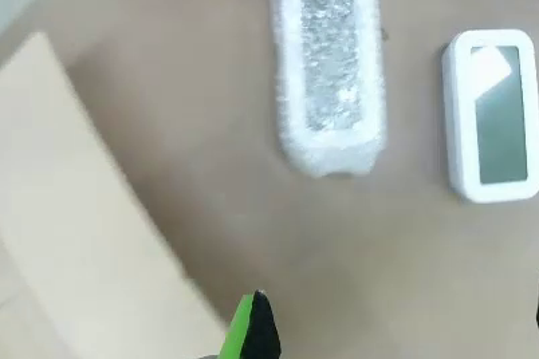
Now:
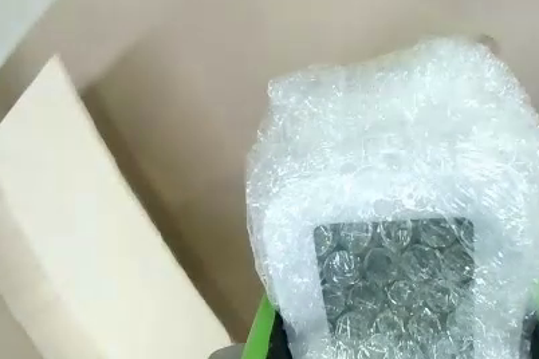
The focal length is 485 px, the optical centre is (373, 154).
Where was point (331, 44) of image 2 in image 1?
[252, 44]
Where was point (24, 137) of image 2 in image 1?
out of view
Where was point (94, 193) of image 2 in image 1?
[61, 150]
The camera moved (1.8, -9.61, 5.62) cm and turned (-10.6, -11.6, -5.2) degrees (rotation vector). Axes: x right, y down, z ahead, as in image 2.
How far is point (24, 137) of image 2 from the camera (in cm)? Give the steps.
Same point in image 1: out of view, so can't triangulate
Estimated depth ≈ 25.4 cm
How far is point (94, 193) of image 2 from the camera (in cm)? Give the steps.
Same point in image 1: (61, 150)
Lens distortion: too large to triangulate
Estimated depth ≈ 25.1 cm
